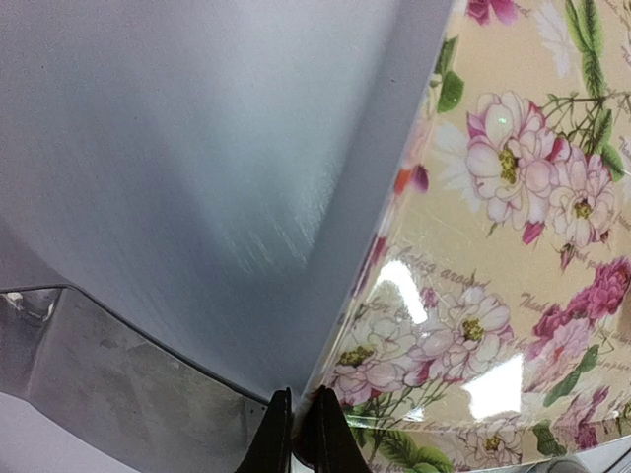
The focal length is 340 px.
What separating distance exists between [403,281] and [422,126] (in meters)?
0.041

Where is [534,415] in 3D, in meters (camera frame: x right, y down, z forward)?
(0.107, 0.087, 0.116)

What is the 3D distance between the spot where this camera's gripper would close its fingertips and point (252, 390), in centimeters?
1.8

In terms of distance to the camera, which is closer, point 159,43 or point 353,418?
point 159,43

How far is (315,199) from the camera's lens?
82 mm

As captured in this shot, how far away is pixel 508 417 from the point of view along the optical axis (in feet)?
0.371

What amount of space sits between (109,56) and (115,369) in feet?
0.303

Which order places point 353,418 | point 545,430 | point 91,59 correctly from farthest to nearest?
point 545,430
point 353,418
point 91,59

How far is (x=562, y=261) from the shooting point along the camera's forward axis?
3.70 inches

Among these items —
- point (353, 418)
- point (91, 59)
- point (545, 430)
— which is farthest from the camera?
point (545, 430)

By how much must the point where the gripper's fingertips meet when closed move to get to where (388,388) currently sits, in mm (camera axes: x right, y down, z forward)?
(26, -1, 4)

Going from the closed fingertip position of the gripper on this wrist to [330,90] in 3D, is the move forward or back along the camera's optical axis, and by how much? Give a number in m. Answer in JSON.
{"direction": "back", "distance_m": 0.018}

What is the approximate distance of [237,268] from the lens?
8.6cm

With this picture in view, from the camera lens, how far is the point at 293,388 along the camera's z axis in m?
0.096

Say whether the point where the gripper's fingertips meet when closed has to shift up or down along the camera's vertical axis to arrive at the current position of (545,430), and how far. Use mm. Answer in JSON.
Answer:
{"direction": "down", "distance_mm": 52}

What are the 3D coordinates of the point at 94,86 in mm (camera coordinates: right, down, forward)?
(-55, -37, 69)

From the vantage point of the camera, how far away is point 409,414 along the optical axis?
10.3cm

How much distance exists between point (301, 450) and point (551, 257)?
100 mm

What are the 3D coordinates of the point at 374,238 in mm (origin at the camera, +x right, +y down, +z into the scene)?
(17, 2, 85)

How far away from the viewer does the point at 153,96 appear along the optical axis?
2.84 inches

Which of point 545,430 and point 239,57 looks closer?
point 239,57

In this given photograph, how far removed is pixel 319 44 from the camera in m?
0.072

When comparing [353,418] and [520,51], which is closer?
[520,51]

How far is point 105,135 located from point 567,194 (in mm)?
139

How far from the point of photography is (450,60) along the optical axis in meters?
0.075

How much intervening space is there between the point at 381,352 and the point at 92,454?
13.1 cm

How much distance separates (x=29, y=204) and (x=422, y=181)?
0.365 ft
